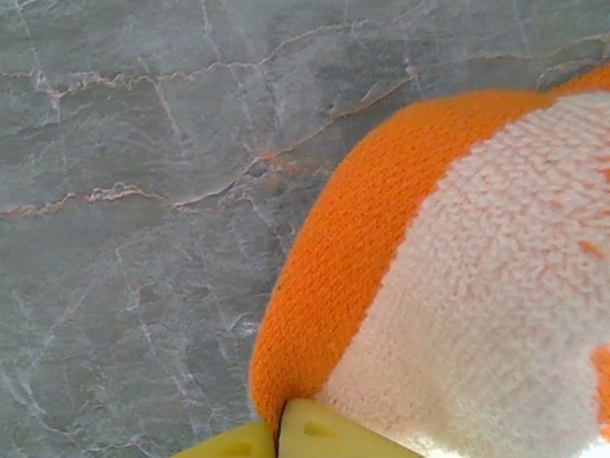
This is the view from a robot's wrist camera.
Between the spot at pixel column 587, row 188 and the spot at pixel column 187, row 130, the one that comes first in depth is the spot at pixel column 587, row 188.
Between the spot at pixel column 384, row 199 and the spot at pixel column 7, row 194, the one lying at greater depth is the spot at pixel column 7, row 194.
Going straight from the spot at pixel column 250, row 38 to the spot at pixel column 597, row 167 covers 7.3 centimeters.
The spot at pixel column 7, row 194 and the spot at pixel column 587, row 188 sit about 13.2 centimeters from each other.
The distance from the spot at pixel column 457, row 120 to the spot at pixel column 384, row 199 is 2.1 centimeters.
Between the spot at pixel column 597, row 167 and the spot at pixel column 250, row 38, the object deeper in the scene is the spot at pixel column 250, row 38.
